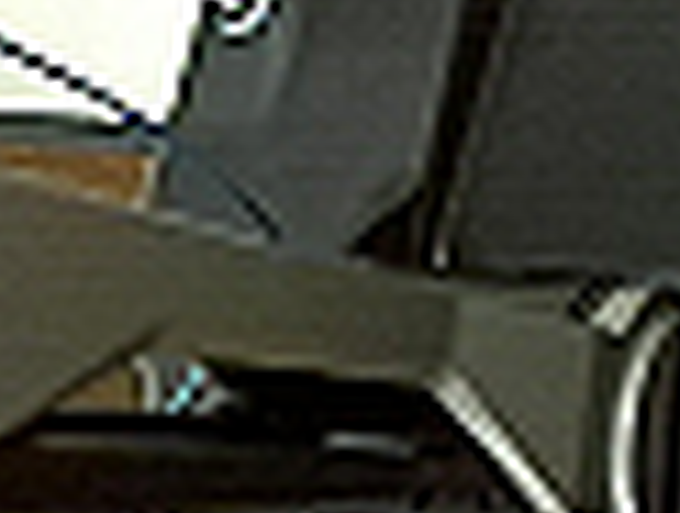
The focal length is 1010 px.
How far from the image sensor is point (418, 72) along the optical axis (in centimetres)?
58.8

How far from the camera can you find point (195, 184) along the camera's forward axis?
26.63 inches

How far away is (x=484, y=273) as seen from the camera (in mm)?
542

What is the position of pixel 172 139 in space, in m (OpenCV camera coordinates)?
(-0.098, -0.072, 0.658)

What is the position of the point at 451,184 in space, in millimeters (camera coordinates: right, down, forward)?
(64, -41, 577)

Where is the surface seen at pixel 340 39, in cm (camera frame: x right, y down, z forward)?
(0.2, -13.4, 63.6)

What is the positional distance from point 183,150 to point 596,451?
0.345 meters

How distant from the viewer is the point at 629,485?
0.392 metres

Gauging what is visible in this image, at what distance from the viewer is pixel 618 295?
425mm

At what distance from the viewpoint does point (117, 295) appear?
0.251 meters

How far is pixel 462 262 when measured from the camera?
56.4cm

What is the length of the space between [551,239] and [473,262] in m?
0.049

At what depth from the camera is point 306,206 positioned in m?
0.615

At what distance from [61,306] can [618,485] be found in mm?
235

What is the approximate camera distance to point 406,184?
569 mm
